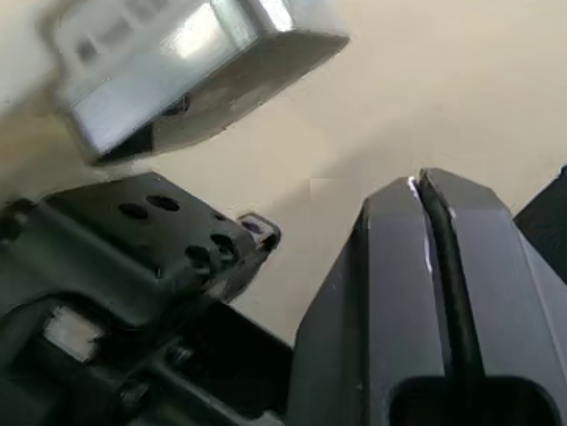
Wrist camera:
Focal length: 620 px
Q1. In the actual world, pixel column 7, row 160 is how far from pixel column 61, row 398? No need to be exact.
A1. Best guess: 4 centimetres.

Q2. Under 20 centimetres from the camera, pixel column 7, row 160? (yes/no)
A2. Yes.

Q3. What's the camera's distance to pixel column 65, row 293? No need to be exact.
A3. Somewhere near 10 centimetres.

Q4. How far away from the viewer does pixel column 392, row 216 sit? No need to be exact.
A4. 8 centimetres from the camera.

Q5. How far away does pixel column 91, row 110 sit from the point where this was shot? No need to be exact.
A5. It's roughly 9 centimetres from the lens.

